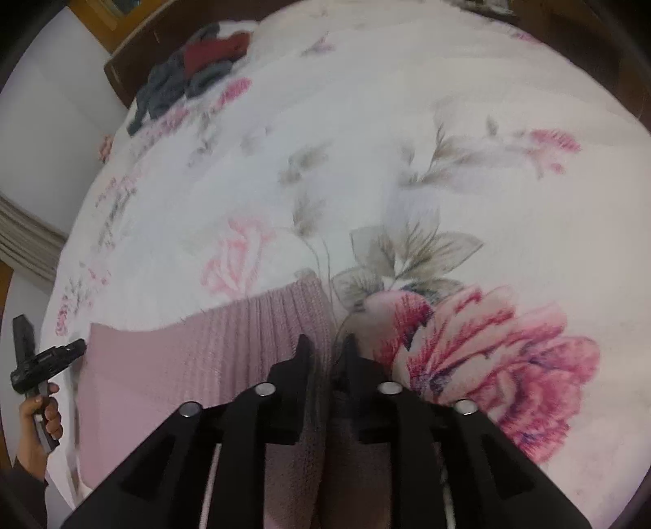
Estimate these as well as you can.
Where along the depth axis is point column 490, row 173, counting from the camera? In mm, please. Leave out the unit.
113
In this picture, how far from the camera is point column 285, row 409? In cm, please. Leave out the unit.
7.6
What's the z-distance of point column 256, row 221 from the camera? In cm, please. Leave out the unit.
17.6
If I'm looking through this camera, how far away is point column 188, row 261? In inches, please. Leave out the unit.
7.9
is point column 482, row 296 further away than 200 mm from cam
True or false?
False
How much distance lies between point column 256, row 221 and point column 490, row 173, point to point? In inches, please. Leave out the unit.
6.4
